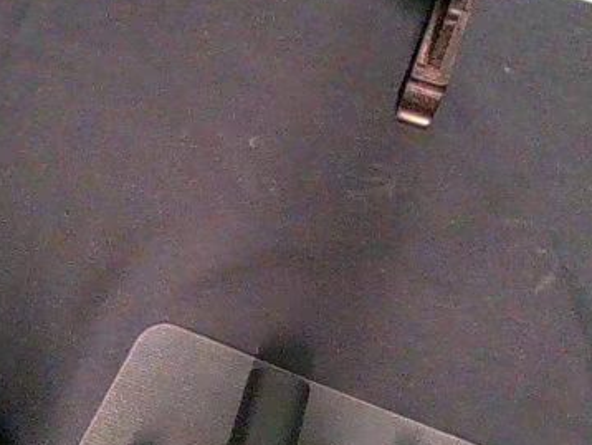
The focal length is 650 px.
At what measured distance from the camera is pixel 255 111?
25.8 centimetres

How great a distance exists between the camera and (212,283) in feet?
0.712

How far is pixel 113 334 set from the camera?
8.04 inches

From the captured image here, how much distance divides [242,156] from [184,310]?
0.217 ft

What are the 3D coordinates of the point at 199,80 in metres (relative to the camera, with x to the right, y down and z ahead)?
(-0.039, -0.057, 0.265)

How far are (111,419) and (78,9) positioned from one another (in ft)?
0.593

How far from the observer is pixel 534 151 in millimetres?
259

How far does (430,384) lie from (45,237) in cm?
13.8

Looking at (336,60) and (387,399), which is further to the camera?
(336,60)

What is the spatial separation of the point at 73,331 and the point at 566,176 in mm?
187

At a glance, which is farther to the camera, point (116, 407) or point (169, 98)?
point (169, 98)

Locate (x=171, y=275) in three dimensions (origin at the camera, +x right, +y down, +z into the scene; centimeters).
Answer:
(-4.2, 1.8, 21.7)

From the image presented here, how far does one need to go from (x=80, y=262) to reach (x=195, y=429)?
7.1cm

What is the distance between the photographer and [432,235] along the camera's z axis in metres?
0.235

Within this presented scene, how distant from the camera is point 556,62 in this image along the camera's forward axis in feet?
0.936

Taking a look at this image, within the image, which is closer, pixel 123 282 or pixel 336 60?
pixel 123 282

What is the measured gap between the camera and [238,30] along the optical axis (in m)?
0.281

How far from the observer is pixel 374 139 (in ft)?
0.839

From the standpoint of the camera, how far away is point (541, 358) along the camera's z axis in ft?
0.700

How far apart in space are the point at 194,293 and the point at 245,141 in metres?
0.067

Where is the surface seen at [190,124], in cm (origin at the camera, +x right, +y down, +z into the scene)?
(-4.1, -3.7, 25.2)
